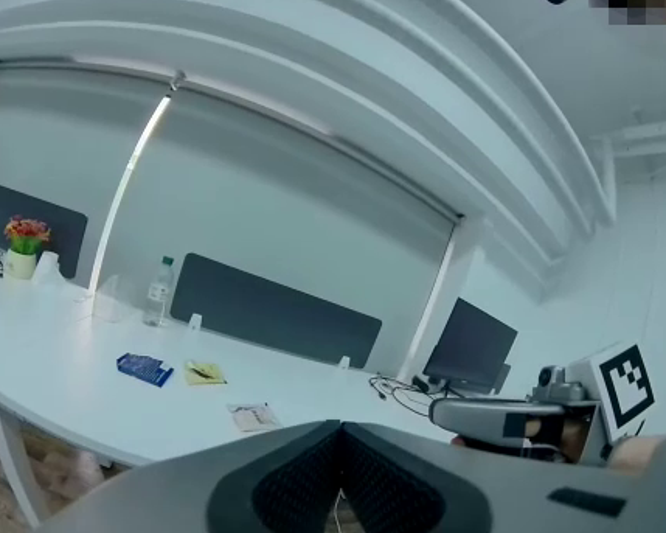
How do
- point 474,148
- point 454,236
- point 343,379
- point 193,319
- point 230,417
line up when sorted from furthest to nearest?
1. point 454,236
2. point 474,148
3. point 343,379
4. point 193,319
5. point 230,417

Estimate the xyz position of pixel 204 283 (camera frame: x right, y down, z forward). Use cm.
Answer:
(-43.8, 4.8, 74.6)

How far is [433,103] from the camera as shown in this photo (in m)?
0.947

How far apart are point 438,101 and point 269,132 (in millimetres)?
798

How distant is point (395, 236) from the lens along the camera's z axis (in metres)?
1.295

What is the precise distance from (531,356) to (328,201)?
192.4cm

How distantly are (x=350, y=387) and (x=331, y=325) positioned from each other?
25.4cm

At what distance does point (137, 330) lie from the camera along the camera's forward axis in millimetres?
548

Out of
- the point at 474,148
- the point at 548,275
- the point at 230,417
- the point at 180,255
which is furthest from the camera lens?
the point at 548,275

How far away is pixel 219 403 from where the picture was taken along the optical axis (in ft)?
1.339

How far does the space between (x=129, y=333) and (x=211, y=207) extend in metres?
0.675

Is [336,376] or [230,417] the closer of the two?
[230,417]

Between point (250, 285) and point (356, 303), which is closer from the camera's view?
point (250, 285)

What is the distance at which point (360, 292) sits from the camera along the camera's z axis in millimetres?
1239

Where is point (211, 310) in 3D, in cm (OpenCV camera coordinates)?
(-42.1, 14.1, 75.5)

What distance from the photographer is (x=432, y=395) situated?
93.0 centimetres

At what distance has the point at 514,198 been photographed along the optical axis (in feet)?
4.019

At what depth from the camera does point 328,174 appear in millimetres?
1178

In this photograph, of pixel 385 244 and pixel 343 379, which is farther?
pixel 385 244

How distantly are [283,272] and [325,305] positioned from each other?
0.334 metres

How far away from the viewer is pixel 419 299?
135.9 centimetres

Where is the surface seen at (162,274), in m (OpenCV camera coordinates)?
(-0.517, 0.008, 0.630)

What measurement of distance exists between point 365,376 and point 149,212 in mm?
1221
